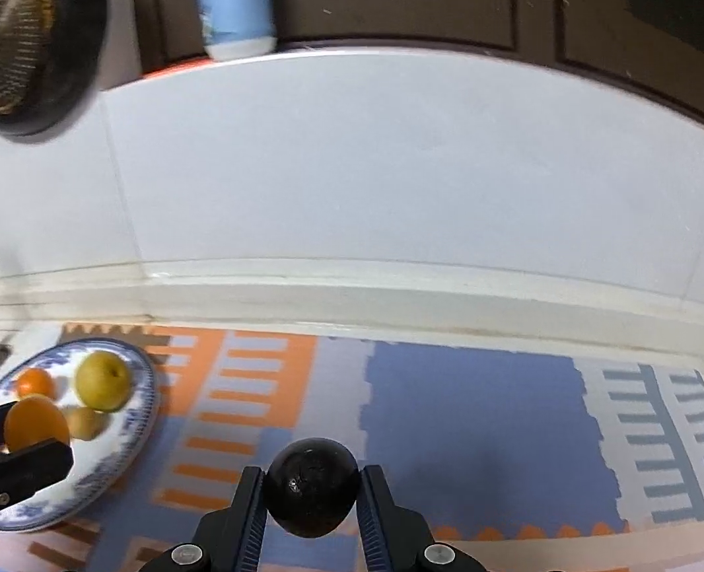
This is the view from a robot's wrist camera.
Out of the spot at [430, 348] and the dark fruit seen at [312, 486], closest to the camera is the dark fruit seen at [312, 486].
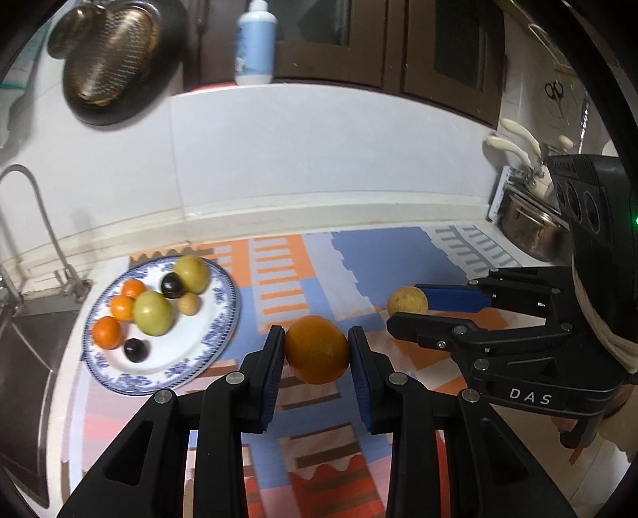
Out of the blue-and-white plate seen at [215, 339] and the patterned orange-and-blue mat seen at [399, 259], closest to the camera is the blue-and-white plate.
